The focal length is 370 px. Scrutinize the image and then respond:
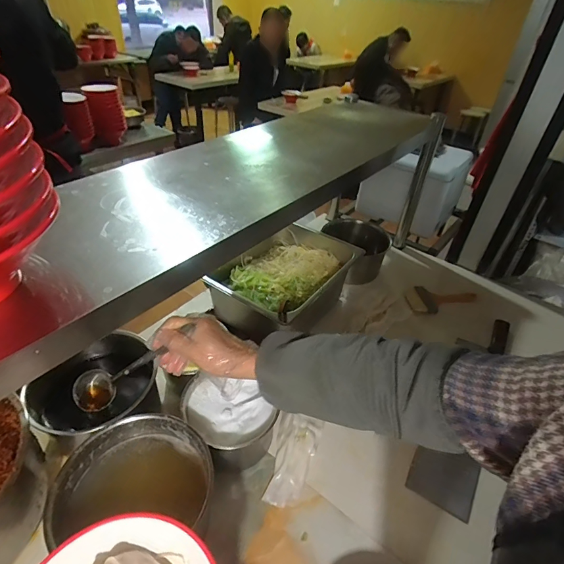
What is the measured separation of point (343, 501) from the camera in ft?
1.927

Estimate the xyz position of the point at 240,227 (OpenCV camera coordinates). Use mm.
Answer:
(-54, -71, 476)

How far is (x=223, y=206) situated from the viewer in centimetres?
51.7

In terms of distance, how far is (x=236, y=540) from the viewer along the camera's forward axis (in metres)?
0.535

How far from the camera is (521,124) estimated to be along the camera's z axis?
1.009m

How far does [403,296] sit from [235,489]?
617mm

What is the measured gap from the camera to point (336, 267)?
3.006 feet

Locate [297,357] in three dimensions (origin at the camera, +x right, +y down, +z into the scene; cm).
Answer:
(1.9, 9.2, 44.6)

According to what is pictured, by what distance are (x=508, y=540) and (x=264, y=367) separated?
27.7 centimetres

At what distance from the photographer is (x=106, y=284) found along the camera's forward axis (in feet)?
1.222

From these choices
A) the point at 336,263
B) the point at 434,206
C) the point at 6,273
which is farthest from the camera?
the point at 434,206

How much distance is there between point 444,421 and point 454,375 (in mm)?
48

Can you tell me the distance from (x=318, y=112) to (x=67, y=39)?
110.6cm

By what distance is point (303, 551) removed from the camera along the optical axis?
1.739 ft

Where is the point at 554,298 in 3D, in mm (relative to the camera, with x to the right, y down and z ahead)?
(1023, 63, 1384)

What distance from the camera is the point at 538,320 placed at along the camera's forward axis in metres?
0.969

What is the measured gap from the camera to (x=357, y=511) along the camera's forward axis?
57.8 cm

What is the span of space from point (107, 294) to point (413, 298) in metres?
0.792

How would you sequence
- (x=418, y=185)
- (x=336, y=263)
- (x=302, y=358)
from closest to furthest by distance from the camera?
(x=302, y=358) → (x=336, y=263) → (x=418, y=185)

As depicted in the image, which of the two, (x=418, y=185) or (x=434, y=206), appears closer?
(x=418, y=185)

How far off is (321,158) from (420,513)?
1024 millimetres

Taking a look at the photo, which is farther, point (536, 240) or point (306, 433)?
point (536, 240)
